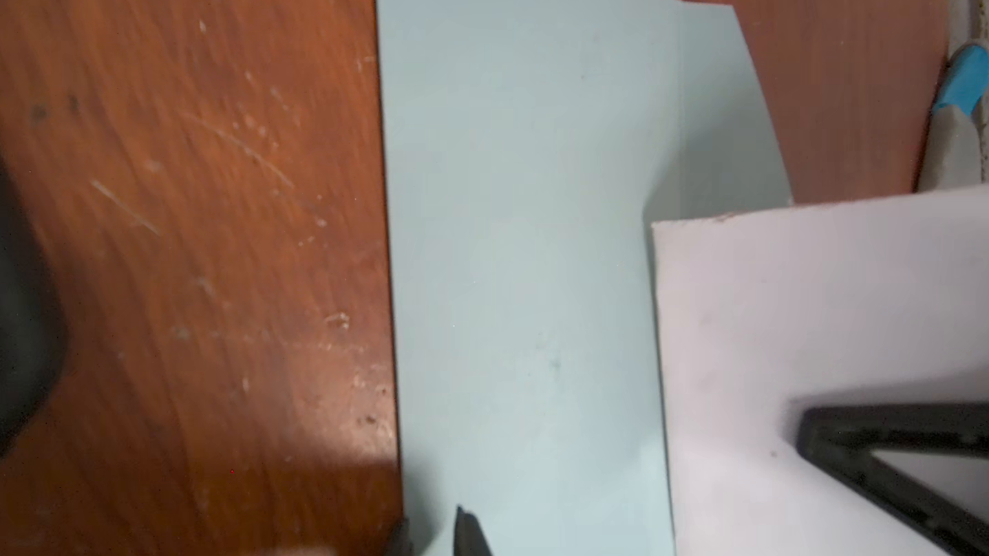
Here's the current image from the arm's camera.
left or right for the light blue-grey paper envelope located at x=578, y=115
Right
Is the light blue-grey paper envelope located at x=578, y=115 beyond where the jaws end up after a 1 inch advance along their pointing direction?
Yes
